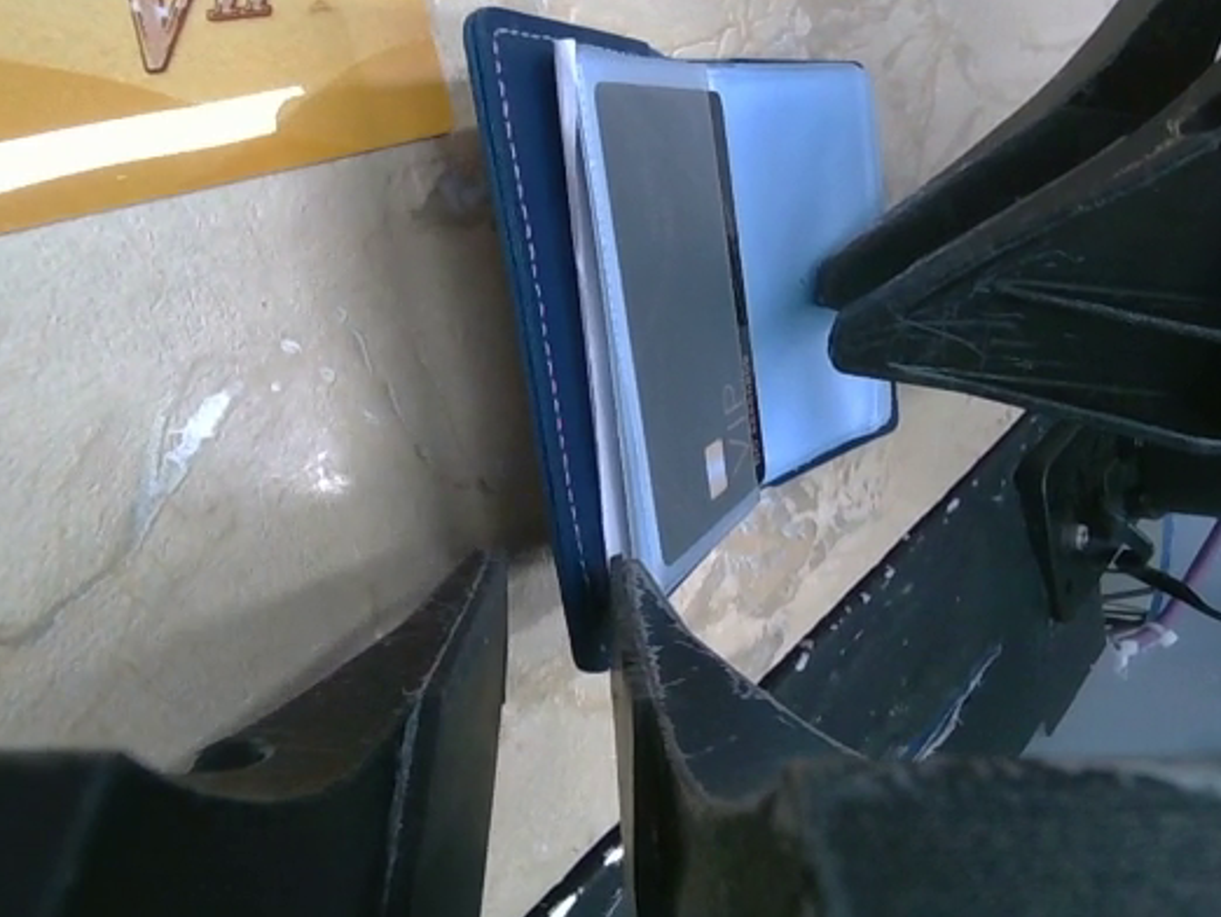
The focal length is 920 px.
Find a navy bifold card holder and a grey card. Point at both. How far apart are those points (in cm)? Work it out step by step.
Navy bifold card holder: at (794, 185), depth ≈ 21.3 cm
Grey card: at (670, 209), depth ≈ 17.0 cm
Gap in the image plane ≈ 3.6 cm
Depth gap = 21.3 − 17.0 = 4.3 cm
Total distance = √(gap in the image plane² + depth gap²) = √(3.6² + 4.3²) = 5.6 cm
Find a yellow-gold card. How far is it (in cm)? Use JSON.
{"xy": [78, 38], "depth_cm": 12.2}
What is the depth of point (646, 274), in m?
0.163
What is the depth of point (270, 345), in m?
0.143
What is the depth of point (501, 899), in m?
0.182
